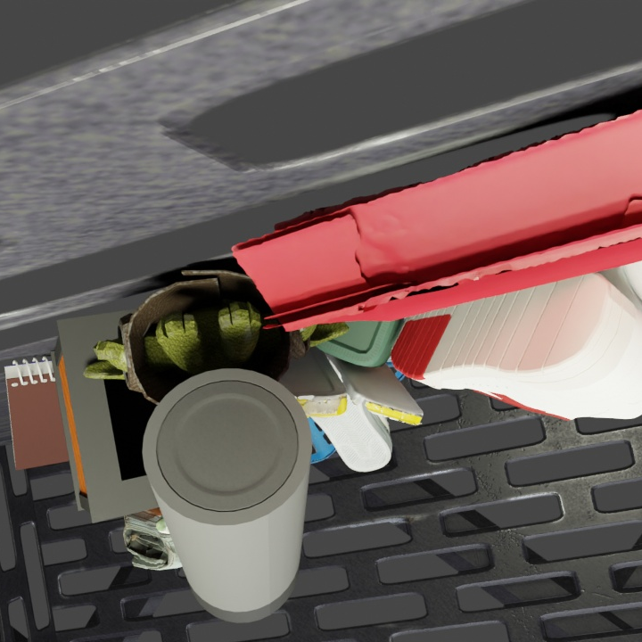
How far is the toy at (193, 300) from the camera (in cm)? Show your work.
Edge pixels: (123, 381), (306, 346)
Actual size across the view: about 11.7 cm
Size in pixels = sqrt((306 - 123)^2 + (381 - 346)^2) = 186 px
Focal length: about 820 px
Distance = focal length * actual size / size in pixels = 820 * 11.7 / 186 = 51.6 cm
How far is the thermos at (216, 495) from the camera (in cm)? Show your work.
Edge pixels: (226, 369), (226, 620)
Actual size across the view: about 15.4 cm
Size in pixels = 620 - 369 = 251 px
Distance = focal length * actual size / size in pixels = 820 * 15.4 / 251 = 50.3 cm
